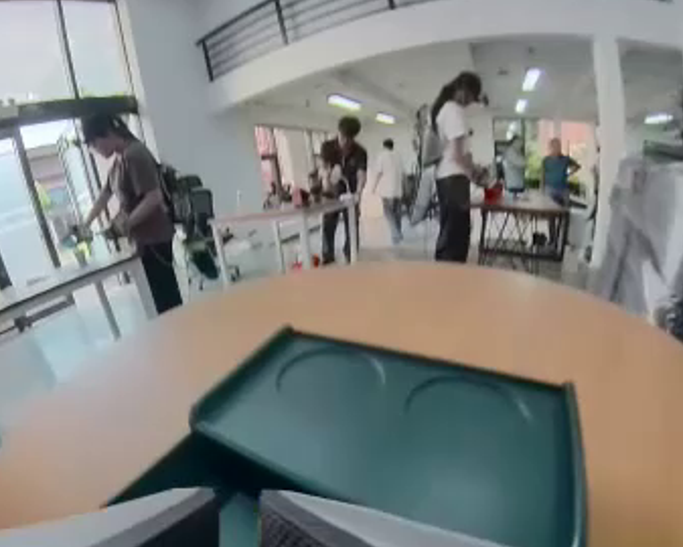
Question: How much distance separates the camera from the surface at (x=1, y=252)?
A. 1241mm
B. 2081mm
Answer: B. 2081mm

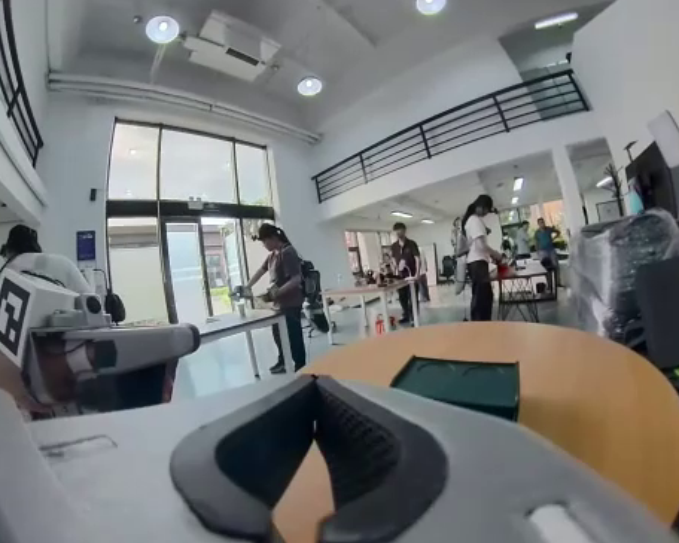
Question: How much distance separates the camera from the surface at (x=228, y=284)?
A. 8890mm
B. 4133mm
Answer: B. 4133mm

